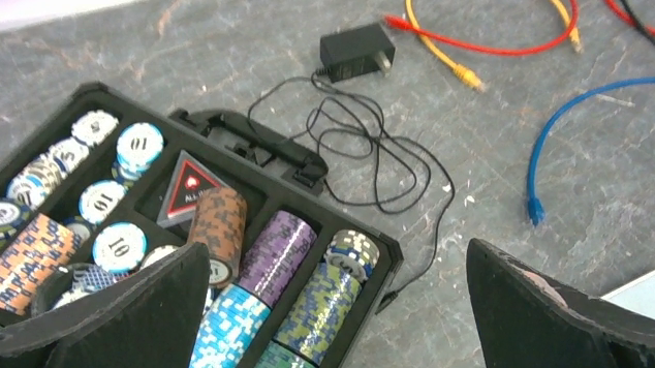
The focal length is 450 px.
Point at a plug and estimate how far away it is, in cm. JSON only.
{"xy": [357, 50], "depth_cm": 47.6}
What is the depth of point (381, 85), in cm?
49.6
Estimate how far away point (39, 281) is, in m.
0.322
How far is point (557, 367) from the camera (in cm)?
8.7
